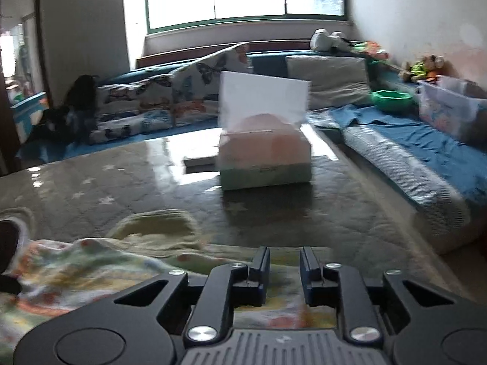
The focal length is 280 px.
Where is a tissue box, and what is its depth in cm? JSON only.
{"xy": [263, 148], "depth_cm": 32.0}
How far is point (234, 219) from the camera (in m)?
0.290
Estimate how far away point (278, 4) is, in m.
2.353
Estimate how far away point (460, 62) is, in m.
1.338
